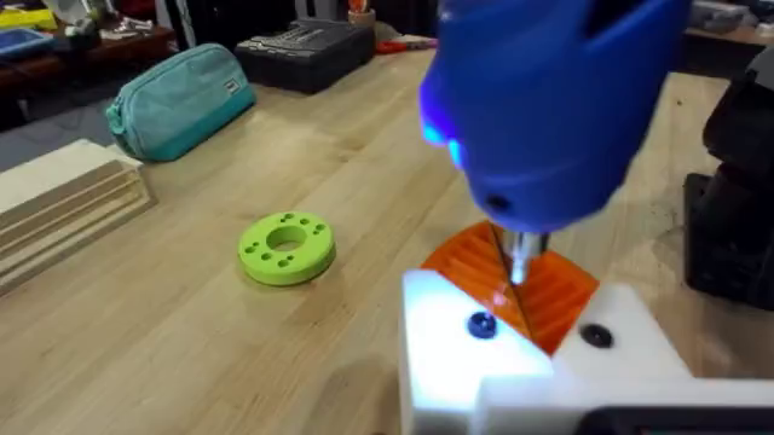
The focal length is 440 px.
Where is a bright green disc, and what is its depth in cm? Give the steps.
Position in the image: (286, 243)
Edge pixels: (238, 248), (334, 248)
Span in pixels = 334 - 238 = 96 px
Real span ≈ 8.8 cm
Depth = focal length × real span / span in pixels = 440 × 8.8 / 96 = 40.3 cm
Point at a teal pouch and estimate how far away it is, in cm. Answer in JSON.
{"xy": [184, 98], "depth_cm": 58.7}
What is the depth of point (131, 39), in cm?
135.4
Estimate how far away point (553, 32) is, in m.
0.074
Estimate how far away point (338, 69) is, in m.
0.781
